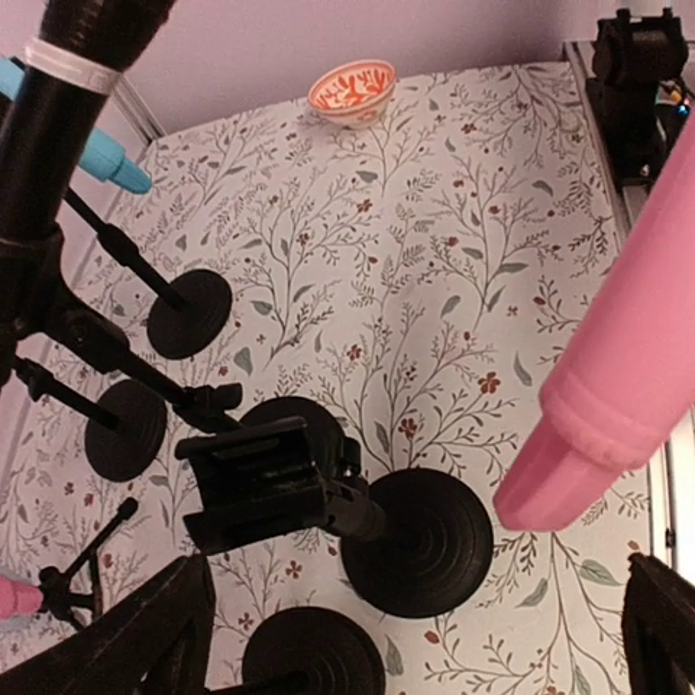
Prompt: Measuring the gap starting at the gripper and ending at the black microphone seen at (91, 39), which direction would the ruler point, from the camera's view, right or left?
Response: left

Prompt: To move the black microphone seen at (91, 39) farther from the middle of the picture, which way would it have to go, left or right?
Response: left

